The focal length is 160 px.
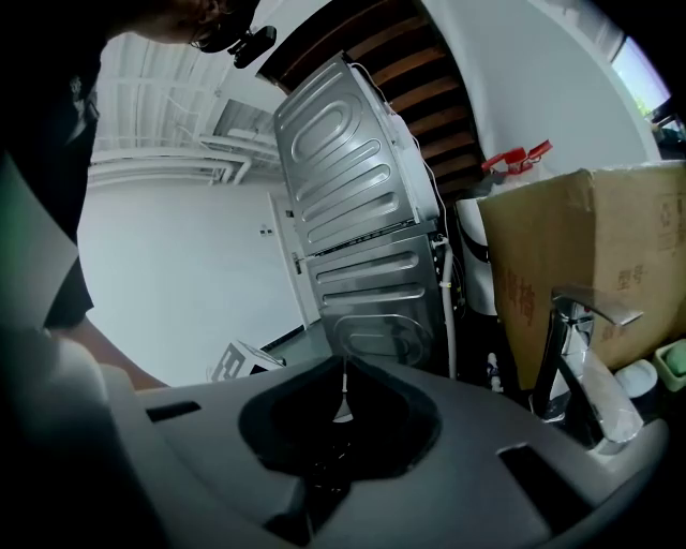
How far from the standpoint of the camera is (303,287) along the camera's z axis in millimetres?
2401

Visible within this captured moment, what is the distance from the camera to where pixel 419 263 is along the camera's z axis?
0.430 metres

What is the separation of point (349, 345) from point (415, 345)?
0.278m

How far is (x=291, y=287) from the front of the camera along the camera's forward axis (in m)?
2.240

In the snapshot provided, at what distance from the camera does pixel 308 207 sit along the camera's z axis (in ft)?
1.995

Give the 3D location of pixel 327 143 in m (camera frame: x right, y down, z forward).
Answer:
(-0.063, -0.474, 0.490)

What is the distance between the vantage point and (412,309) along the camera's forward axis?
472mm

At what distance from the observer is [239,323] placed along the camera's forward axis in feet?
5.416

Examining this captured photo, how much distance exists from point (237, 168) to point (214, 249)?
102.2 centimetres

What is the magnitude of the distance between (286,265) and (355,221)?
1.926 m

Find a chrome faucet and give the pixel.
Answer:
(568,344)

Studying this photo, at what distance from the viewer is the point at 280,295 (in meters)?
2.095

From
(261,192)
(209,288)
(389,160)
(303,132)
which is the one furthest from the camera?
(261,192)

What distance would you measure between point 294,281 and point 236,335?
1.048 meters

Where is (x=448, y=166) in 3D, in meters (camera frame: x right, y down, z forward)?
(1.117, -1.161, 1.384)

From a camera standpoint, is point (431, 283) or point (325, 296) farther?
point (325, 296)

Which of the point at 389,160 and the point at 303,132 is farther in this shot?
the point at 303,132

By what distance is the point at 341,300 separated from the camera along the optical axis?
0.623 m
